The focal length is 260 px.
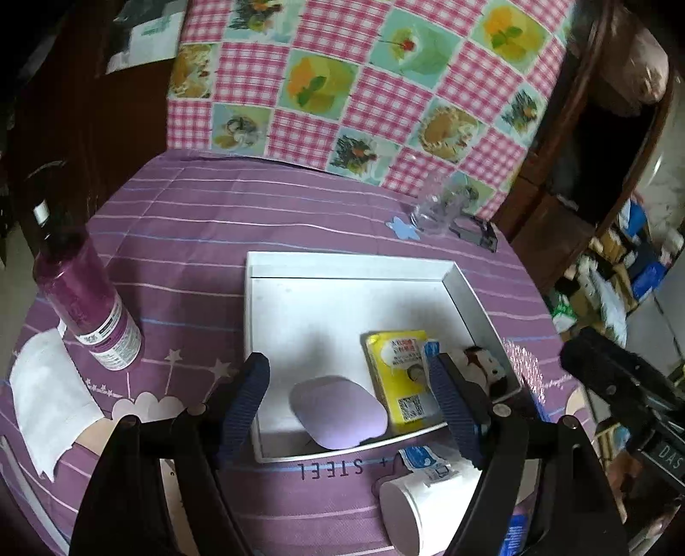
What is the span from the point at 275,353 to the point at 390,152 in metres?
0.42

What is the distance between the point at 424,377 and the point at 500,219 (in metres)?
0.56

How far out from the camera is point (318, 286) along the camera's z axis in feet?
0.97

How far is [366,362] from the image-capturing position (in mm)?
249

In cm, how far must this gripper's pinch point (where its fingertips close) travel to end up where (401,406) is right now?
11.1

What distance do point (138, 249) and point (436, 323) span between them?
1.304 ft

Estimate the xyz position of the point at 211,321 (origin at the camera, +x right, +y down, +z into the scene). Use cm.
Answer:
(-13.6, 3.4, 23.4)

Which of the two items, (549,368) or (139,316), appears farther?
(549,368)

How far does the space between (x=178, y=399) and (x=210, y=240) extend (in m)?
0.21

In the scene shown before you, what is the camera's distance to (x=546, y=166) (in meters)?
0.46

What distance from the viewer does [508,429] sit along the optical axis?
61mm

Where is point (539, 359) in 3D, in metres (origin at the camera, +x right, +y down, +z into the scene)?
(0.297, 0.113, 0.317)

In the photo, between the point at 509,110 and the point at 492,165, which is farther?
the point at 492,165

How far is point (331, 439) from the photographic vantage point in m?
0.16

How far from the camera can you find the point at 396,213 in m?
0.46

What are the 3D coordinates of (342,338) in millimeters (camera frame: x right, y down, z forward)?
(-6, 51, 260)

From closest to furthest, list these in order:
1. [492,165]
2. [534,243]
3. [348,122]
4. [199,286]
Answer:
[199,286], [348,122], [492,165], [534,243]

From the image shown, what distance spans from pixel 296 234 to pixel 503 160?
444 millimetres

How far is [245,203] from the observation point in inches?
14.64

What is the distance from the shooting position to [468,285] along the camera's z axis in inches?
12.55

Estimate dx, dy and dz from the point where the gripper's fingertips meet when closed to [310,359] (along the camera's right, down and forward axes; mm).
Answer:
(-35, 33, 105)

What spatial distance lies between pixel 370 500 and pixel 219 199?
435mm

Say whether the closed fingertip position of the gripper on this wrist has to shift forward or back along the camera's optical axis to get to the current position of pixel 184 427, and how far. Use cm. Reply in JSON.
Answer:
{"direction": "back", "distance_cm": 7.0}

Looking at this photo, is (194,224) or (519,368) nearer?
(519,368)

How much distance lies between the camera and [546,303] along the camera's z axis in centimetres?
89.9

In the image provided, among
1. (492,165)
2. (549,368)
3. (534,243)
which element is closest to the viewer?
(549,368)

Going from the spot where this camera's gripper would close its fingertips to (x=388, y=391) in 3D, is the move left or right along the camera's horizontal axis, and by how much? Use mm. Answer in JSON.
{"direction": "right", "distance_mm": 35}
